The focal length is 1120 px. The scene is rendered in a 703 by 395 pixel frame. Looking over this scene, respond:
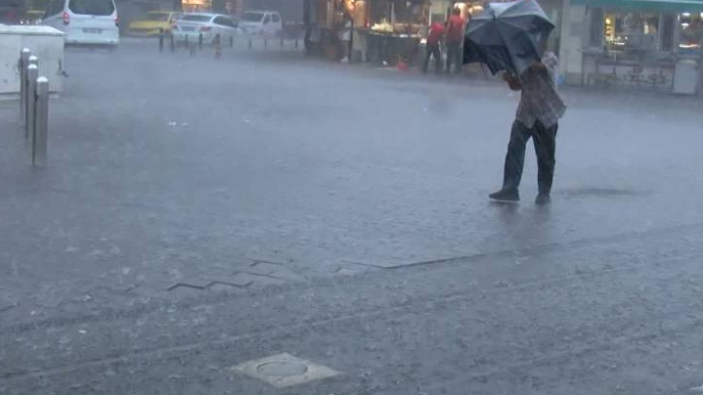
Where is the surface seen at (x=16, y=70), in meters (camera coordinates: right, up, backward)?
(-5.30, 2.00, -17.97)

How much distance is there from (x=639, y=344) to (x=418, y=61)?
1119 inches

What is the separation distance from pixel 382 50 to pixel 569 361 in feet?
100

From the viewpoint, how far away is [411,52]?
34521mm

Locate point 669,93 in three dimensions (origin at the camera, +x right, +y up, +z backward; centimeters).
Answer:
(812, 266, -2827)

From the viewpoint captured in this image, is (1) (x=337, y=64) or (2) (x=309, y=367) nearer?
(2) (x=309, y=367)

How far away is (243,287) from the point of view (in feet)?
24.4

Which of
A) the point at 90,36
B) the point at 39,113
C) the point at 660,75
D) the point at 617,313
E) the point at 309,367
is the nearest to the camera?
the point at 309,367

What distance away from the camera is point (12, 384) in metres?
5.49

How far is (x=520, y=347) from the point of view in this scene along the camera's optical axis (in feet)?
20.7

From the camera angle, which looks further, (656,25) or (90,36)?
(90,36)

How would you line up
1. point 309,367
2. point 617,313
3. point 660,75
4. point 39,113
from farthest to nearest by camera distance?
point 660,75 > point 39,113 > point 617,313 > point 309,367

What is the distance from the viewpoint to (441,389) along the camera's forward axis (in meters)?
5.57

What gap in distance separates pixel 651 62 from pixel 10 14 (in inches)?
1003

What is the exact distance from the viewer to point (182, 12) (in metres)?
57.6

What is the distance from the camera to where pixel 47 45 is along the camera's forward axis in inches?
711

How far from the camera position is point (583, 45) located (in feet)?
97.5

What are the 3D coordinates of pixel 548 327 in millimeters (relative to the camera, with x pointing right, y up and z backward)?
(1188, -784, -6731)

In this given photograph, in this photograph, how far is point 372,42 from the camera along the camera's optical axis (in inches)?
1445

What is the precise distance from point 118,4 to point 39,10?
40.5 feet

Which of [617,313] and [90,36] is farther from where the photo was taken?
[90,36]

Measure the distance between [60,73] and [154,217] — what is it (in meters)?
10.3

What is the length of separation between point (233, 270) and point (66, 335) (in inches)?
70.1
